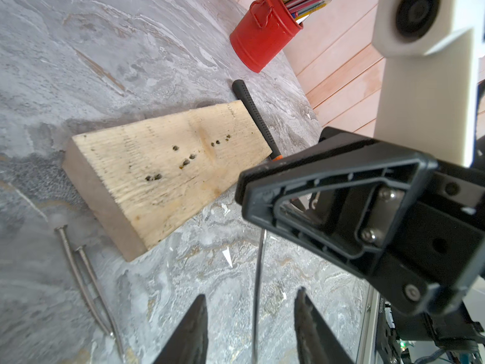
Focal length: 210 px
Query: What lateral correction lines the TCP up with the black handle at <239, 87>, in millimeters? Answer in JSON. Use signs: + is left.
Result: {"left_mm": 20}
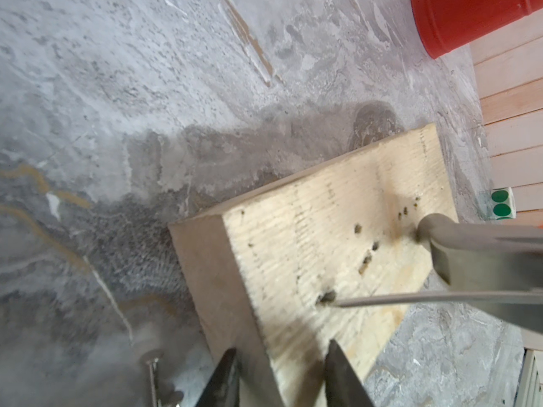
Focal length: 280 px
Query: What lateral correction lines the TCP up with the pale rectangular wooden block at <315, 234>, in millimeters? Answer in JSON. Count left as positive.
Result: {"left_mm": -12}
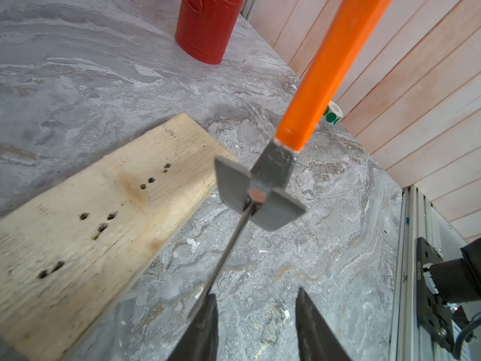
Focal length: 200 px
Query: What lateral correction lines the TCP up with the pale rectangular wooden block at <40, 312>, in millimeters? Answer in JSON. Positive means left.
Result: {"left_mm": 117}
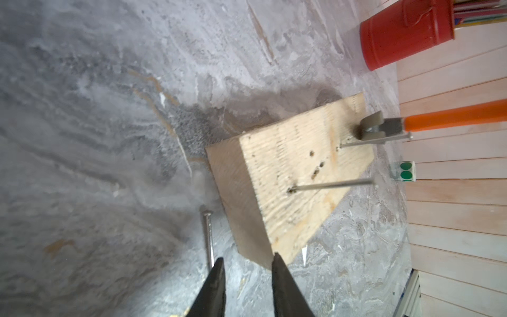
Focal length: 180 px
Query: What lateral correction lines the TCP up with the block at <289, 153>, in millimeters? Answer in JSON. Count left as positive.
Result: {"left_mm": -26}
